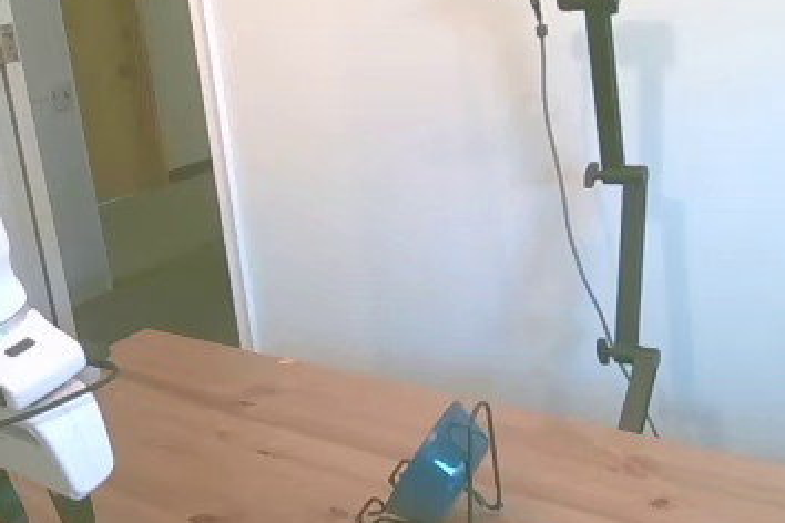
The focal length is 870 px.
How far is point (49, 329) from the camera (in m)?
0.629
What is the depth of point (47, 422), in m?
0.585
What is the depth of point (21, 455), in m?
0.634
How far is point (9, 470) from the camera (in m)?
0.721
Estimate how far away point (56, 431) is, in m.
0.588
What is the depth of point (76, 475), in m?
0.597
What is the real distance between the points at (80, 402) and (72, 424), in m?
0.016
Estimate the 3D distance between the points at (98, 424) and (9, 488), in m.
0.166
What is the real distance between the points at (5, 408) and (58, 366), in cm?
4.7
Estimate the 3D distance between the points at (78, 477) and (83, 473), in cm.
0.4
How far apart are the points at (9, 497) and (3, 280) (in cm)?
21.9
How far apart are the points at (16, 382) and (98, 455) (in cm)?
8.1
